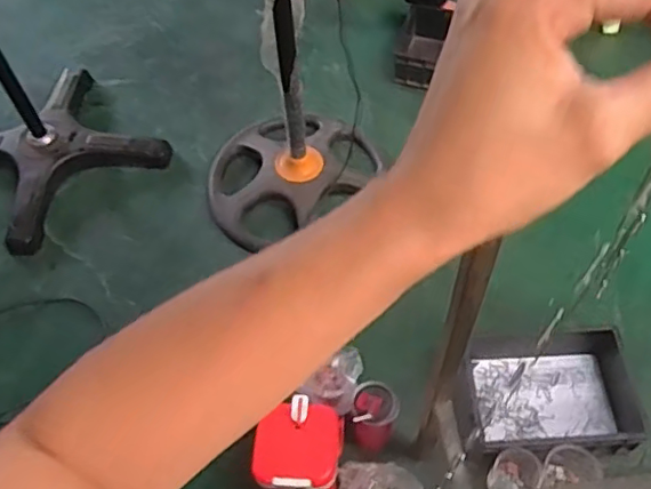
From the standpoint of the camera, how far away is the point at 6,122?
206.4 cm

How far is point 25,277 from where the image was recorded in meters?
1.647

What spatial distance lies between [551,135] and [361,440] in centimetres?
123.1

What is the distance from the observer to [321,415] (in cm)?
121.2

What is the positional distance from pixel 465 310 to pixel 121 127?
1.617m

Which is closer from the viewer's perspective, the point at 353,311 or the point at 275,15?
the point at 353,311

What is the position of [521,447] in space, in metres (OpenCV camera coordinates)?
(0.377, 0.390, 1.248)

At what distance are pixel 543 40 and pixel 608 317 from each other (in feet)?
4.805

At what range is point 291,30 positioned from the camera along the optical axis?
1.383 metres

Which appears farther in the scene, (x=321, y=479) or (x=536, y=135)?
(x=321, y=479)

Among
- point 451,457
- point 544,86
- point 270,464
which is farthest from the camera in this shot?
point 270,464

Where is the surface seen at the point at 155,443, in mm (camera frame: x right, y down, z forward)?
(-68, 80, 267)

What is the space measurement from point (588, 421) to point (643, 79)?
134.5cm

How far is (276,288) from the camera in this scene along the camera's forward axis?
237mm

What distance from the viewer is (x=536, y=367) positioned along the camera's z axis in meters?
1.435

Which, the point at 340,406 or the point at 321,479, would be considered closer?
the point at 321,479

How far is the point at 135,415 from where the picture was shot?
26.7 cm

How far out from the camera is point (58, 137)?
1813 millimetres

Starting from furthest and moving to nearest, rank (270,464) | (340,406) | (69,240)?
(69,240)
(340,406)
(270,464)

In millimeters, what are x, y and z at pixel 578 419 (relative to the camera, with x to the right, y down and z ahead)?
(538, 373, 1375)

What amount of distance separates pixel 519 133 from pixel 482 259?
0.566m

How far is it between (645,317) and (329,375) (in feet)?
2.758

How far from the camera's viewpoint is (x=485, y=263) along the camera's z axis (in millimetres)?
738
